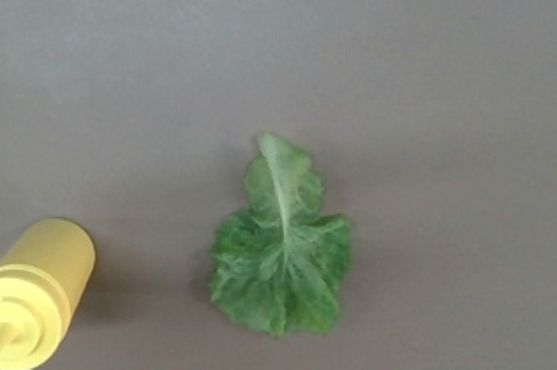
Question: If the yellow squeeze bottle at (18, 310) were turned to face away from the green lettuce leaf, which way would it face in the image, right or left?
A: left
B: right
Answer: A

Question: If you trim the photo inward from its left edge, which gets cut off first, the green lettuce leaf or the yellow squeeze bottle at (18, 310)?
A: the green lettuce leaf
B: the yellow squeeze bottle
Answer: B

